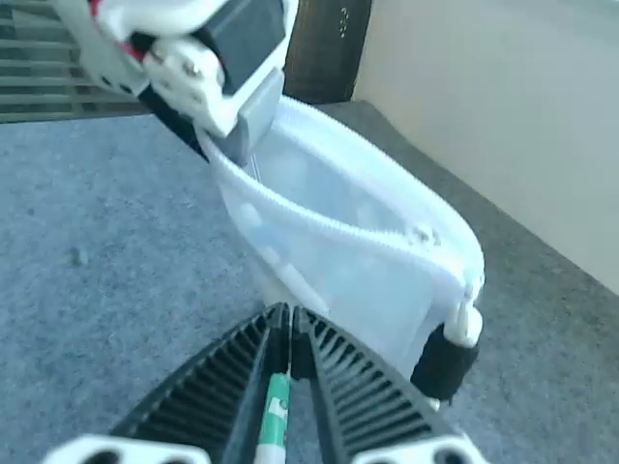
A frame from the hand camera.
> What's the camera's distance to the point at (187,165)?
507 millimetres
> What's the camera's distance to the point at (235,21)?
114 millimetres
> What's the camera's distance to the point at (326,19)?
666 millimetres
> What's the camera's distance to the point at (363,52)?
715 millimetres
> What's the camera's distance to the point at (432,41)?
584 millimetres
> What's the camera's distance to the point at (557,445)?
298 millimetres
